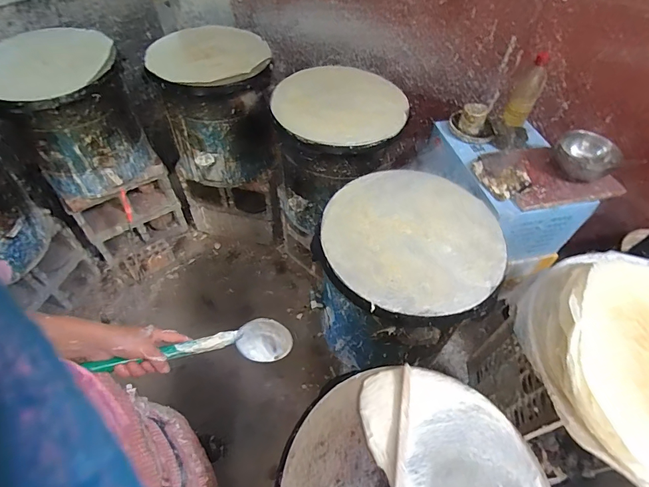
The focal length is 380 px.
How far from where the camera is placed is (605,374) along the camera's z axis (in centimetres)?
58.4

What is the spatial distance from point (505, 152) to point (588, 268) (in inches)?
19.30

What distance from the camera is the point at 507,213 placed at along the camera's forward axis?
943 mm

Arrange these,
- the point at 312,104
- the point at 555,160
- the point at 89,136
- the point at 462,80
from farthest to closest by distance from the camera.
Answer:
1. the point at 462,80
2. the point at 89,136
3. the point at 312,104
4. the point at 555,160

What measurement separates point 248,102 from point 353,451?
106.7 centimetres

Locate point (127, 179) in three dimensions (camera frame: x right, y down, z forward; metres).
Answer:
(-0.728, -0.237, 1.419)

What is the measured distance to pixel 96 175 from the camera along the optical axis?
1337 mm

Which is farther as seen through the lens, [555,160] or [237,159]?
[237,159]

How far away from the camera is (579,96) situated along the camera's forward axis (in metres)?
1.319

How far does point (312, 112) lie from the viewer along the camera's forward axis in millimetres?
1122

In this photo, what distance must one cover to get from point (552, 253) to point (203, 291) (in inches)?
52.11

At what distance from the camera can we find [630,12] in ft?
3.663

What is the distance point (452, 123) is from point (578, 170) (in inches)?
13.73

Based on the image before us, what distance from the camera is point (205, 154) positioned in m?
1.307

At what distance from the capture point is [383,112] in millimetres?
1091

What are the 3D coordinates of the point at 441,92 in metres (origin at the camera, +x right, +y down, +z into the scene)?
(0.455, -0.587, 1.499)

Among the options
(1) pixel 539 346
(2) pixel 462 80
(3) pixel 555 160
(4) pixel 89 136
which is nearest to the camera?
(1) pixel 539 346

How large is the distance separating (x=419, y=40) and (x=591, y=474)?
55.59 inches

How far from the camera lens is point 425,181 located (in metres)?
0.893

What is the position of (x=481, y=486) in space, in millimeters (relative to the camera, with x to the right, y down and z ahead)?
(225, 347, 550)

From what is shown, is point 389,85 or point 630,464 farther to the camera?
point 389,85

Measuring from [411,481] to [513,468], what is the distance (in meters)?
0.158

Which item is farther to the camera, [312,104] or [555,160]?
[312,104]
